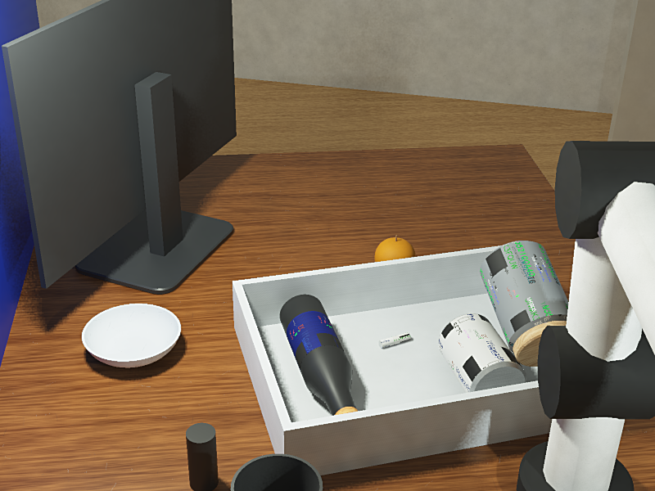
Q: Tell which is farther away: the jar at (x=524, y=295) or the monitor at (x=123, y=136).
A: It's the monitor.
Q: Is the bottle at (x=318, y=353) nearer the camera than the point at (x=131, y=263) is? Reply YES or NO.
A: YES
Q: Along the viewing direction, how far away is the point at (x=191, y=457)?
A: 1.01 m from the camera.
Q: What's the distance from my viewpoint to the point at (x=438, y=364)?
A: Maybe 1.23 m.
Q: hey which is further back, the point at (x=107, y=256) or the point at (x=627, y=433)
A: The point at (x=107, y=256), by depth.
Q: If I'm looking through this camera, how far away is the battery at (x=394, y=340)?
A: Depth: 1.26 m.
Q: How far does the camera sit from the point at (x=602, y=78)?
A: The camera is 3.61 m from the point at (x=602, y=78).
